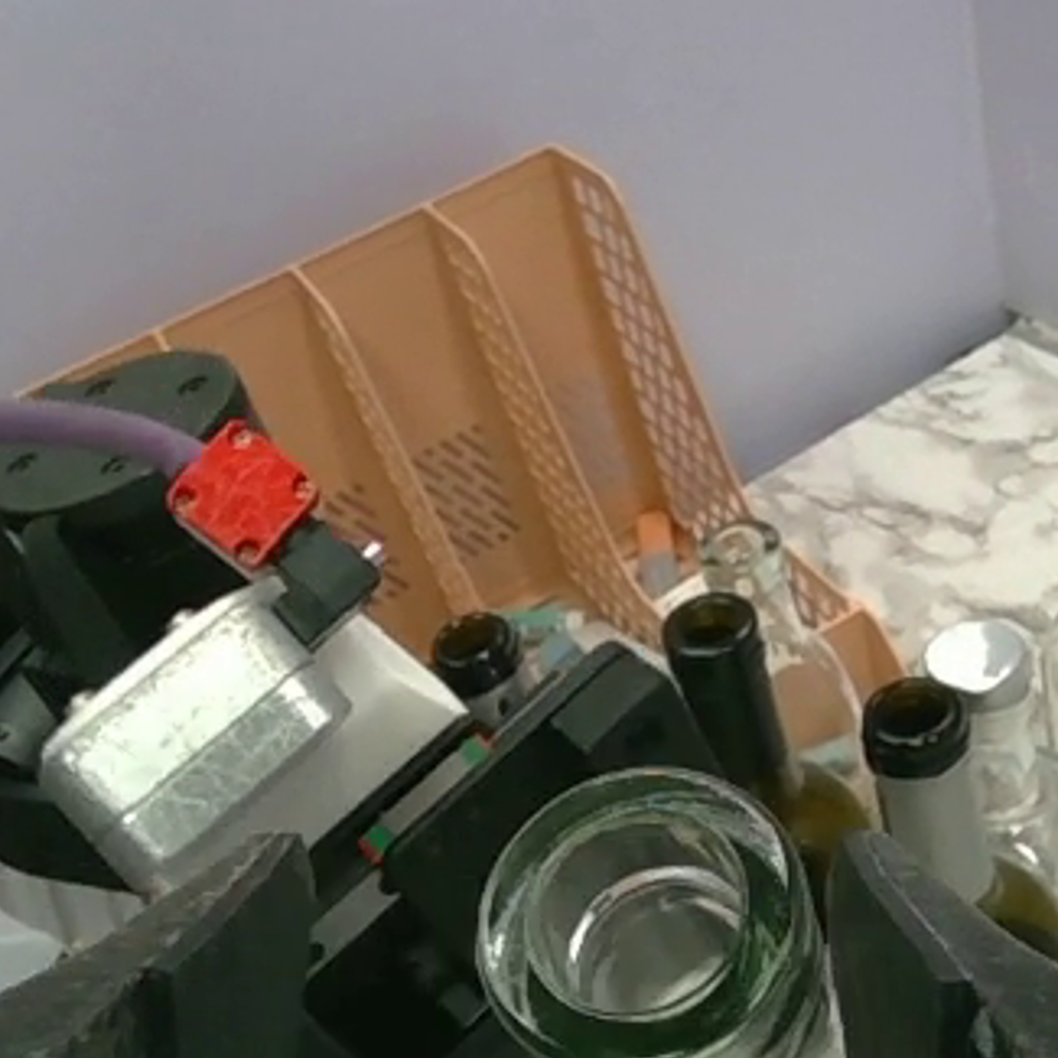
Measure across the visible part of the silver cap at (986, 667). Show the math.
Physical size ~ 3.5 cm
Endpoints: (922, 667), (1033, 667)
Size in pixels = 1033 - 922 = 111 px
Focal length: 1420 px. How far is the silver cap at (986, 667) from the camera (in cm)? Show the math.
Distance from the camera = focal length * physical size / size in pixels = 1420 * 3.5 / 111 = 44.8 cm
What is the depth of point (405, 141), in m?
0.795
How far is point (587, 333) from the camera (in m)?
0.847
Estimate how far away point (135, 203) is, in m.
0.740
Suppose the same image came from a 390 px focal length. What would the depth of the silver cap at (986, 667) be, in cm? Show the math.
Distance from the camera = focal length * physical size / size in pixels = 390 * 3.5 / 111 = 12.3 cm
